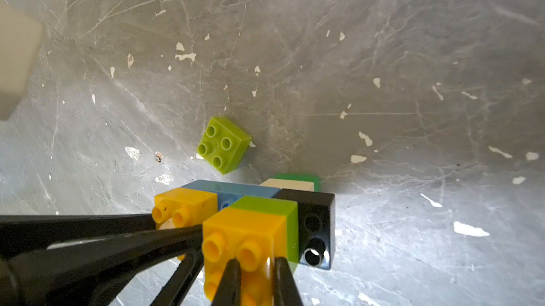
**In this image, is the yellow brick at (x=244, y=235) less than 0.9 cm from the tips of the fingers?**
No

